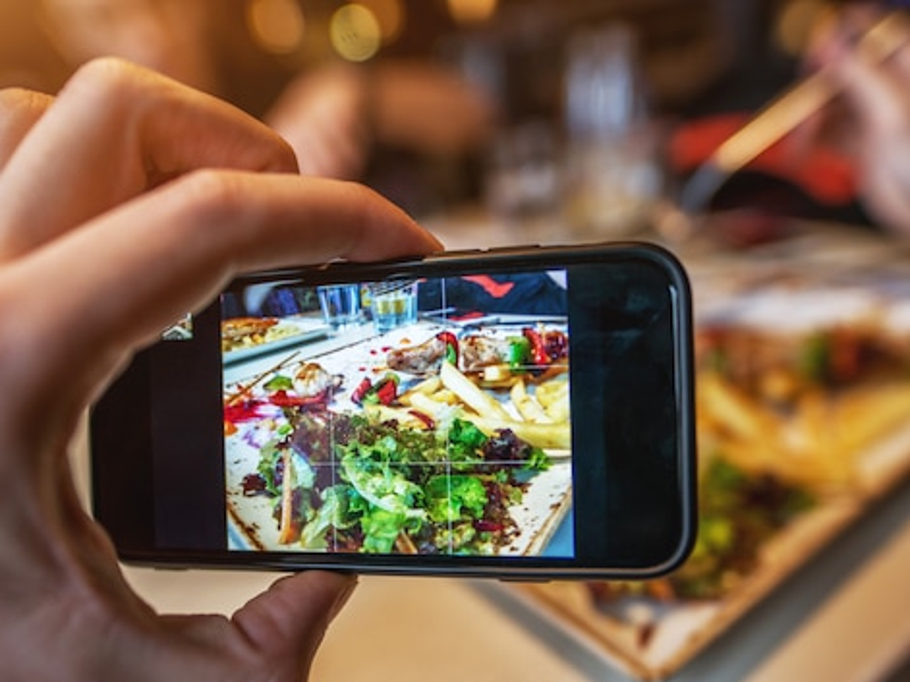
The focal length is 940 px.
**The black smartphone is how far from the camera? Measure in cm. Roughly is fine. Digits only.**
22

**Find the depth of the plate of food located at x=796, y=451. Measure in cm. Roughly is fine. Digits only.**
46

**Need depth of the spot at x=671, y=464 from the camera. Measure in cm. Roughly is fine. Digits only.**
24

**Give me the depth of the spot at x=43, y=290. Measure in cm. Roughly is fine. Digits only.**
16

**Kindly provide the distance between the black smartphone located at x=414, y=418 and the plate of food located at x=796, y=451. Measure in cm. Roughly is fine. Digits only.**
29

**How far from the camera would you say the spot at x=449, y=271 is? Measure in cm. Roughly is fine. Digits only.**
22

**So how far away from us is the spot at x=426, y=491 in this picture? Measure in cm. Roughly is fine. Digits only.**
23

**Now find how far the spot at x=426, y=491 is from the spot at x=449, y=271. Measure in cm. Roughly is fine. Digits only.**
5

